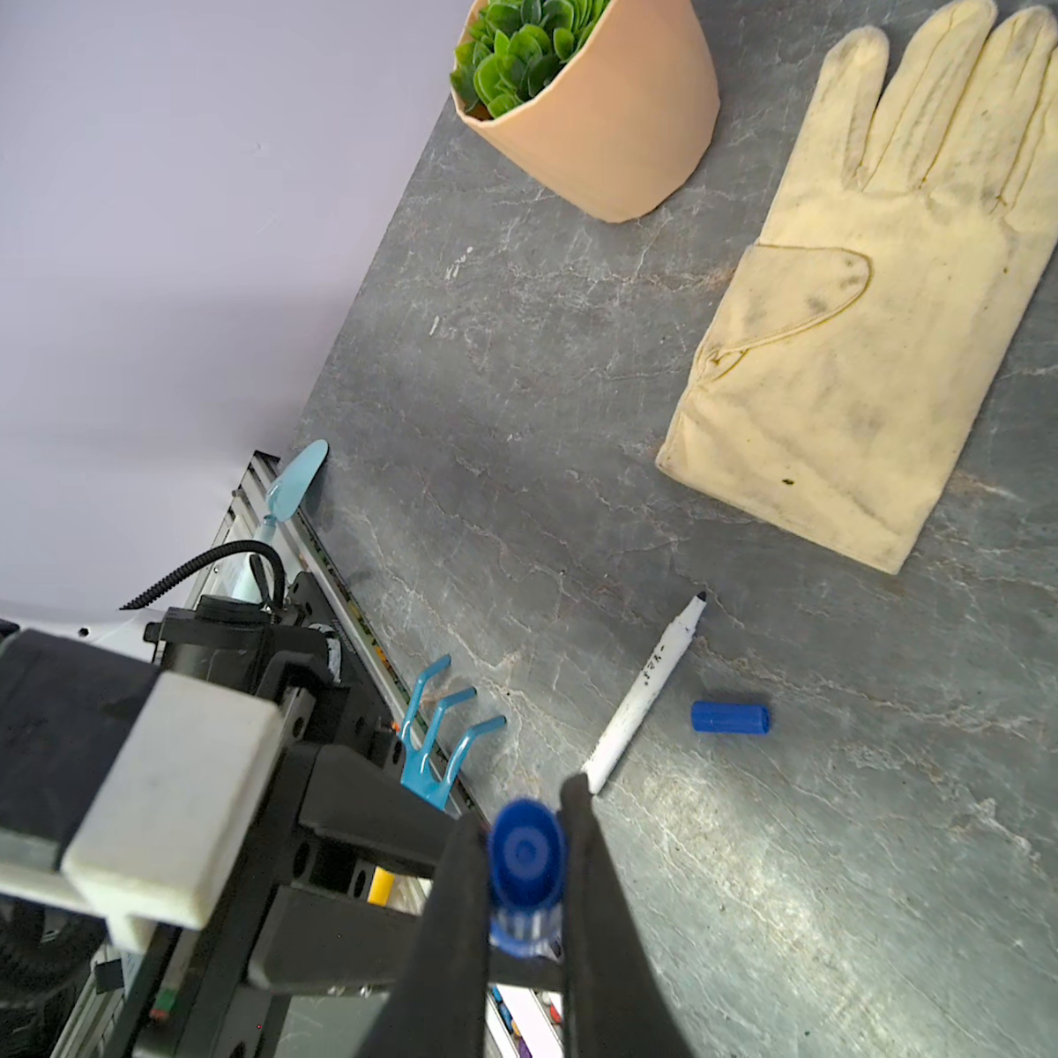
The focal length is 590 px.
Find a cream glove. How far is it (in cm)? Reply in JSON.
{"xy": [875, 299], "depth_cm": 28.5}
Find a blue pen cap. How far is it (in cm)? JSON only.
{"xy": [717, 718], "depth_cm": 28.5}
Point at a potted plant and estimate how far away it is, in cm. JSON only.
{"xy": [582, 82], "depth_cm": 29.8}
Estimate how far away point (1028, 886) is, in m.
0.21
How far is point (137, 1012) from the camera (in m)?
0.15
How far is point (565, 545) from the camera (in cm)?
38.3
